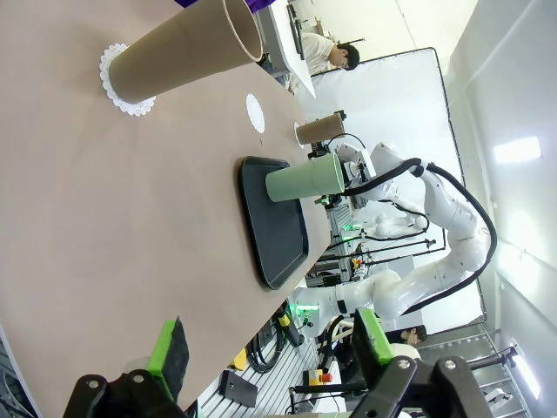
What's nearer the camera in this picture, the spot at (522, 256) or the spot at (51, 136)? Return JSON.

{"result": "spot at (51, 136)"}

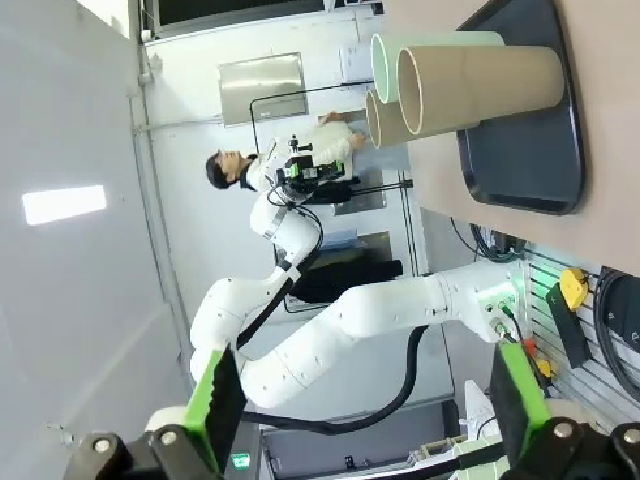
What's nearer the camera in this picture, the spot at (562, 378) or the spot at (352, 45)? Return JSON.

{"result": "spot at (562, 378)"}

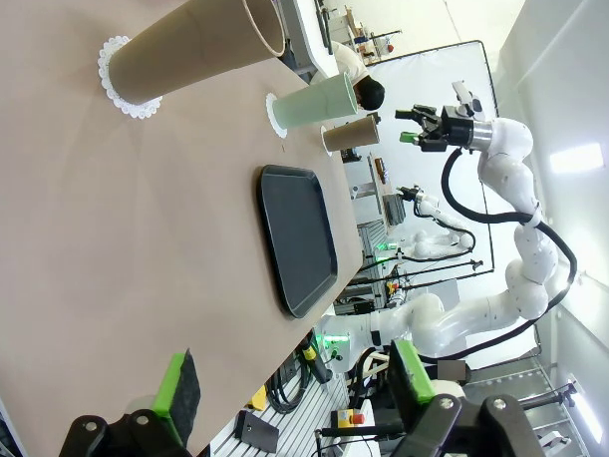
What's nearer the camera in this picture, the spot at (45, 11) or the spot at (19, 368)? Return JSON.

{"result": "spot at (19, 368)"}

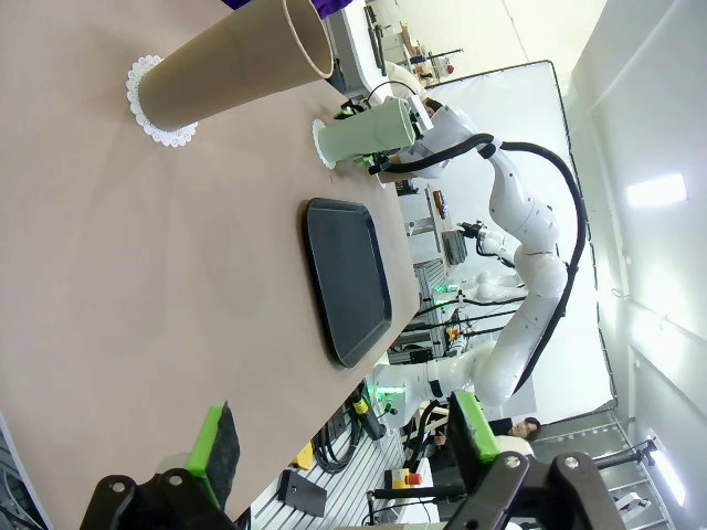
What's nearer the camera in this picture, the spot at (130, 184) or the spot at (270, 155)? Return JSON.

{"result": "spot at (130, 184)"}

